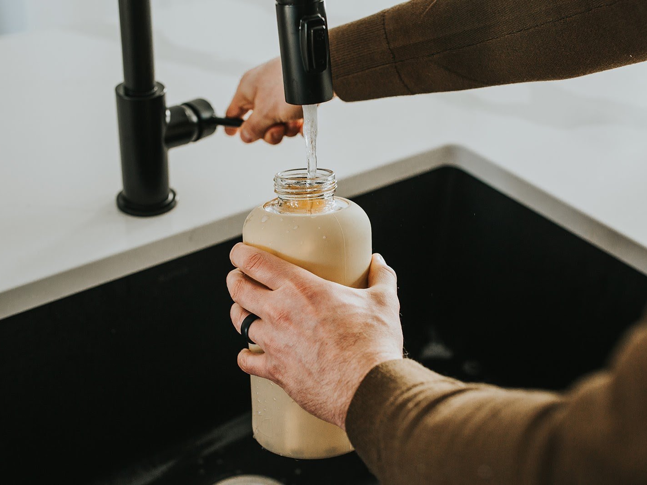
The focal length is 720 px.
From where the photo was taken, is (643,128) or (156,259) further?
(643,128)

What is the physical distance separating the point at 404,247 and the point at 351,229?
0.39m

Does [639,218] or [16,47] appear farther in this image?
[16,47]

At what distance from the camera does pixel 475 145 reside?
95 cm

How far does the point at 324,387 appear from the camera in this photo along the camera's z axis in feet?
1.52

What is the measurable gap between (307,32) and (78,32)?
3.09 feet

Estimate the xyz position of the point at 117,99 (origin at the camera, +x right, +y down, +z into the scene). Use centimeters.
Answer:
(-21, -14, 72)

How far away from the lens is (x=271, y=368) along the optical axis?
512 millimetres

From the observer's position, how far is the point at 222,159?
3.00 feet

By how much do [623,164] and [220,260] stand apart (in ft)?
1.78

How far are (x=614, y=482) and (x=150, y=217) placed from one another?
57cm

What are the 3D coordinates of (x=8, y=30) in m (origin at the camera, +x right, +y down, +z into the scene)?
(-1.11, -0.75, 2.55)

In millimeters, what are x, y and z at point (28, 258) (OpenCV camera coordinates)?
(-280, 16, 684)

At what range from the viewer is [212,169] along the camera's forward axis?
888 millimetres

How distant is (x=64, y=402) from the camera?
711 millimetres

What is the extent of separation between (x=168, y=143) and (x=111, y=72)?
463 millimetres

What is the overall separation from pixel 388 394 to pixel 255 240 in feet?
0.58

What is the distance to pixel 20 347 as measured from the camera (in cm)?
66

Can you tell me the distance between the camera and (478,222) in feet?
3.10

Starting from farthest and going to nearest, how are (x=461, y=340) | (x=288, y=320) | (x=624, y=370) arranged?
1. (x=461, y=340)
2. (x=288, y=320)
3. (x=624, y=370)

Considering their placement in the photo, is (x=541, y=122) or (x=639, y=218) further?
(x=541, y=122)

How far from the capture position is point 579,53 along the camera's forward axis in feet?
2.30

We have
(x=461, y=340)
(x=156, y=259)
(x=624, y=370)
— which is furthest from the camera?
(x=461, y=340)
